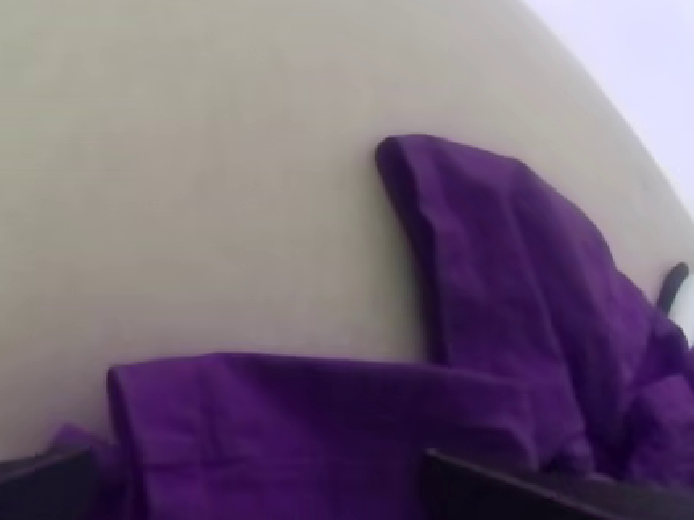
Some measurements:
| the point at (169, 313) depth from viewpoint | 0.17m |
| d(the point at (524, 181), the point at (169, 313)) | 0.18m |
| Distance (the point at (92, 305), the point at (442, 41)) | 0.22m |
